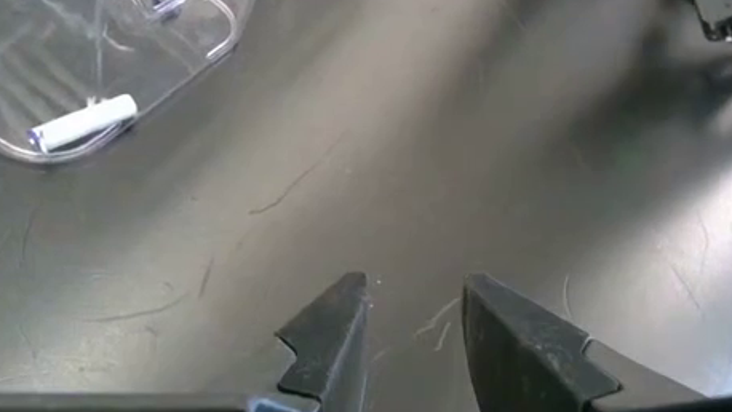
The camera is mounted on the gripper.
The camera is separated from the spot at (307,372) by 6.4 centimeters.
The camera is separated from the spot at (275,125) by 27.8 centimeters.
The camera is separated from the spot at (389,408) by 22.7 centimeters.
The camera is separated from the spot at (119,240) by 21.8 centimeters.
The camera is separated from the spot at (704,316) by 33.5 centimeters.
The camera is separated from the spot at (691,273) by 35.1 centimeters.
